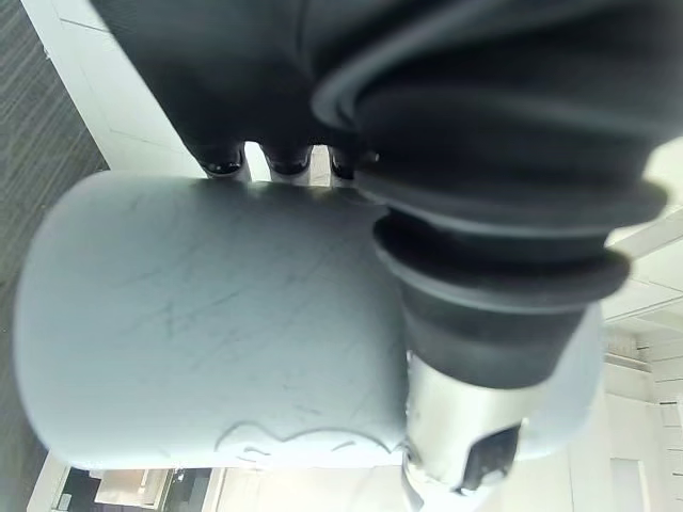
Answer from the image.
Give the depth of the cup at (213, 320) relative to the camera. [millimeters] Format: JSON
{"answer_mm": 75}

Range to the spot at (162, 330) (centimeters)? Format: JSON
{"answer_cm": 7}

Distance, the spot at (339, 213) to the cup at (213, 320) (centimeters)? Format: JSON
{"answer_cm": 4}

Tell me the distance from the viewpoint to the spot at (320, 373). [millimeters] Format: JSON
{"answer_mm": 77}

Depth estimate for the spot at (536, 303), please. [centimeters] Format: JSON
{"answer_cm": 5}

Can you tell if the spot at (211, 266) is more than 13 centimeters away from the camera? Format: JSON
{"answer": false}

